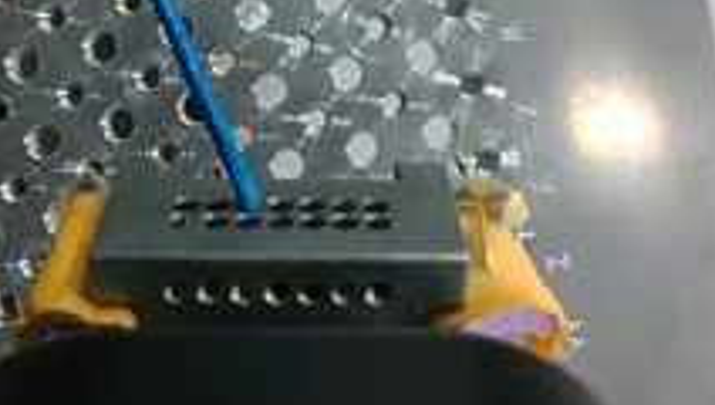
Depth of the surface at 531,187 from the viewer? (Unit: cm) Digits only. 27.9
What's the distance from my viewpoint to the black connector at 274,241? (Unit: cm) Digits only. 11.2
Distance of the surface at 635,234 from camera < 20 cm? No.
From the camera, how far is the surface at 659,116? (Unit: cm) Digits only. 27.9
